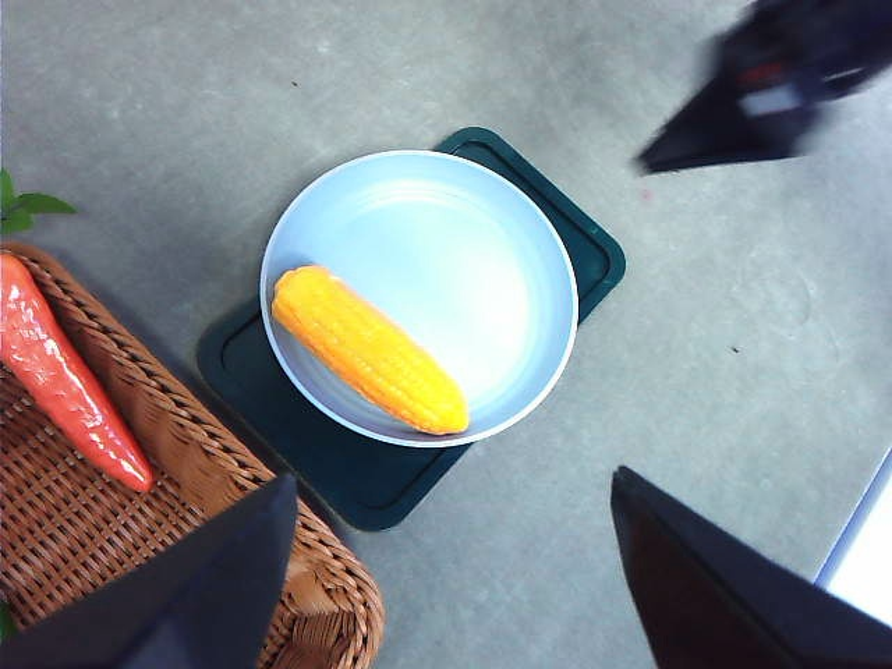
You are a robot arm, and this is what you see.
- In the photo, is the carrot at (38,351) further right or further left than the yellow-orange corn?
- left
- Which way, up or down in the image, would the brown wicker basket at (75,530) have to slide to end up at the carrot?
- up
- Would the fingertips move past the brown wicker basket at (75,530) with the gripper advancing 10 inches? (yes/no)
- yes
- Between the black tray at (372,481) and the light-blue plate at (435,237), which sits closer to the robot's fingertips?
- the black tray
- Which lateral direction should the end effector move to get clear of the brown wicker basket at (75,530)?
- right
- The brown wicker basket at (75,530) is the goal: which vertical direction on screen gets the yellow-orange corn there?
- down
